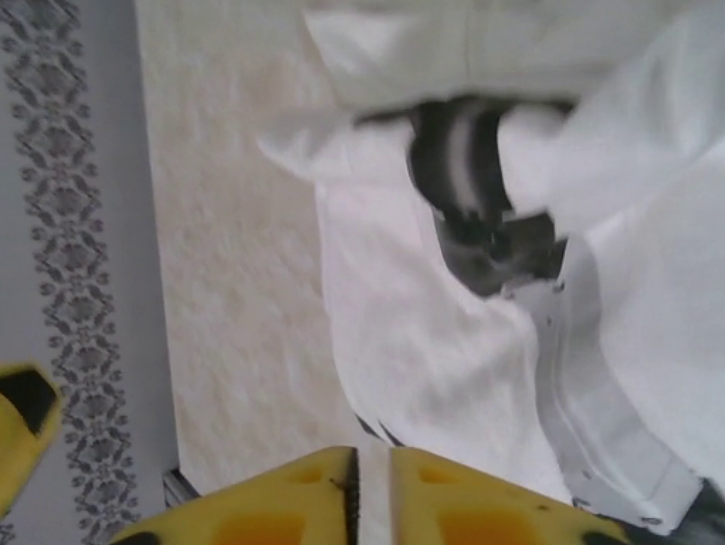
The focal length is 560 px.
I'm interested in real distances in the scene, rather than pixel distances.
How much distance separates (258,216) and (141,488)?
47.6 cm

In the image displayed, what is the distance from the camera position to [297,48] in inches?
13.17

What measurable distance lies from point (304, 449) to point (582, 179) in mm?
335

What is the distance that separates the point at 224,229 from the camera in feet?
1.49

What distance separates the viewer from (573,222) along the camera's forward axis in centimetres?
16.7

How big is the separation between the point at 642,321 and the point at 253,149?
0.30 metres

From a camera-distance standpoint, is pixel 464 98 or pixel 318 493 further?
pixel 464 98

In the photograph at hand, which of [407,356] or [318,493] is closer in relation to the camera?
[318,493]

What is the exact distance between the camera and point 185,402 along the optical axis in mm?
607

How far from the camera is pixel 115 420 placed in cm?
66.3

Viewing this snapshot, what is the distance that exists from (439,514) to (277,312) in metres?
0.35

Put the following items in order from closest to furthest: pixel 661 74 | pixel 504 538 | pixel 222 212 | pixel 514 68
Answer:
pixel 504 538, pixel 661 74, pixel 514 68, pixel 222 212

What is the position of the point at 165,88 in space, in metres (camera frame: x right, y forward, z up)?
(-0.175, 0.493, 0.164)

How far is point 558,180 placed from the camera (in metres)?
0.15

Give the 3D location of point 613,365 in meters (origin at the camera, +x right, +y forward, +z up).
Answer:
(0.078, 0.171, -0.029)

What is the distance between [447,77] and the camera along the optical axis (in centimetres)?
25.2

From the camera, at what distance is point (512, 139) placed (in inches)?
5.92

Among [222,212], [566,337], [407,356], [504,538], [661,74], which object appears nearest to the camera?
[504,538]

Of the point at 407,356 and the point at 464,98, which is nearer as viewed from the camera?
the point at 464,98

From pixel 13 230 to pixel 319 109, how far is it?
389 millimetres

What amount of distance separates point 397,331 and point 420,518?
8.04 inches

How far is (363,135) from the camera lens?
209mm

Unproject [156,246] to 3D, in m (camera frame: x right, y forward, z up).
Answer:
(-0.236, 0.643, 0.030)
